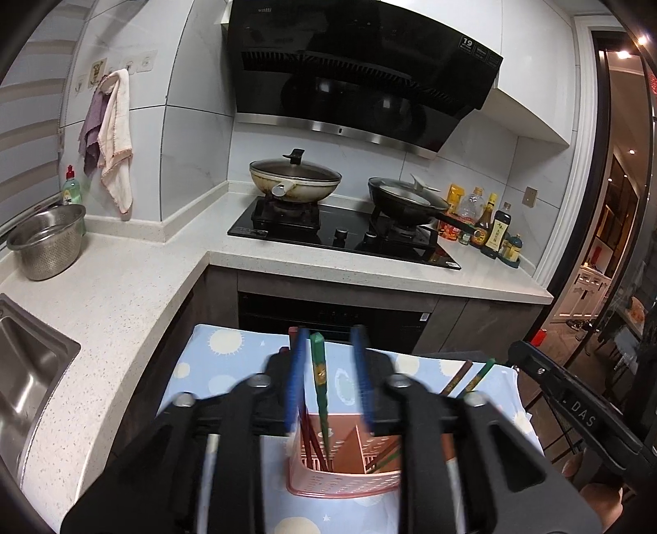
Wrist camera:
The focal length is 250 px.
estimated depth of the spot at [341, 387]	393 mm
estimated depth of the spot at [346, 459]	228 mm
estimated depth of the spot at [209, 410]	72 mm
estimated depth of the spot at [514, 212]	1067 mm
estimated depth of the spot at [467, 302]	744 mm
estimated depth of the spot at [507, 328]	842 mm
